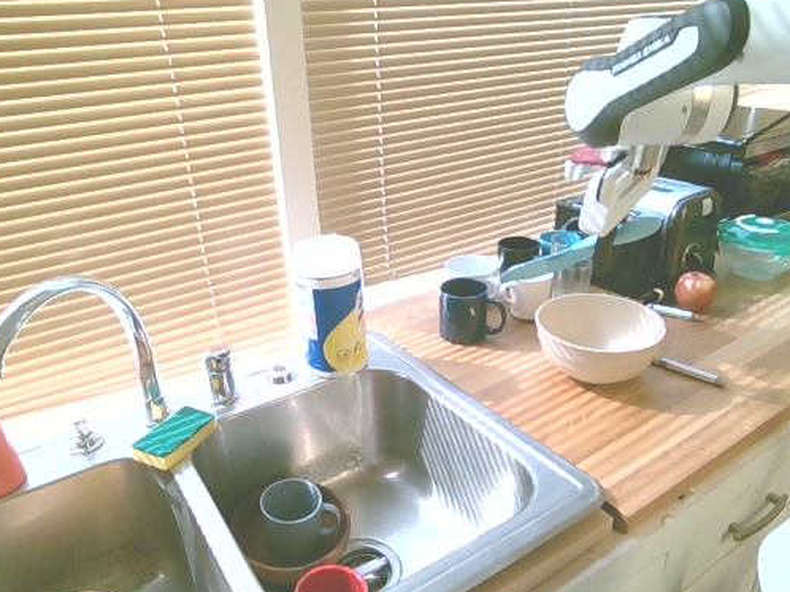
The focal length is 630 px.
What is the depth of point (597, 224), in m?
0.786
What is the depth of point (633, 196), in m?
0.843
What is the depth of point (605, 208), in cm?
77.3
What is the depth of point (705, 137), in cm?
68.6
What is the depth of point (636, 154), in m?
0.781
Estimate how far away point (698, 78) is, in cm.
53.6
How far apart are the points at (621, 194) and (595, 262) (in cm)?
13.0
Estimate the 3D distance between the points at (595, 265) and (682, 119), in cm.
28.4
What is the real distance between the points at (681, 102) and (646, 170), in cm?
16.5
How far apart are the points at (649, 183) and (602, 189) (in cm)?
16.2
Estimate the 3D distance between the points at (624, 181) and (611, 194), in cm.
3.5
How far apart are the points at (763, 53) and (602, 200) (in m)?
0.297
